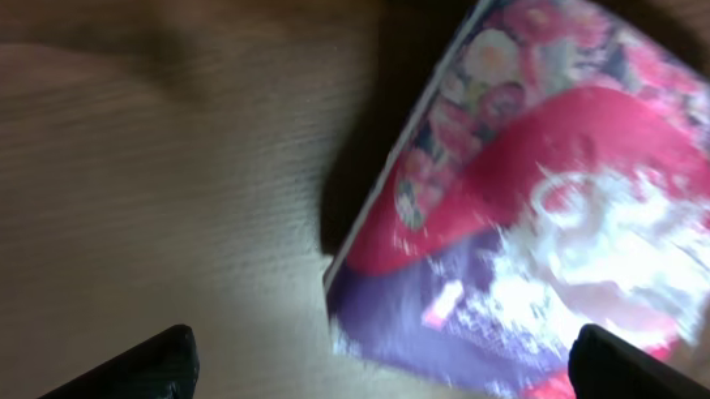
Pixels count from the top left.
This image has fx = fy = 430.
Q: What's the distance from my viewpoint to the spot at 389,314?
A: ~122 millimeters
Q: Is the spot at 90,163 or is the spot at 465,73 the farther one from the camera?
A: The spot at 90,163
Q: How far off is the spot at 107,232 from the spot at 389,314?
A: ~112 millimeters
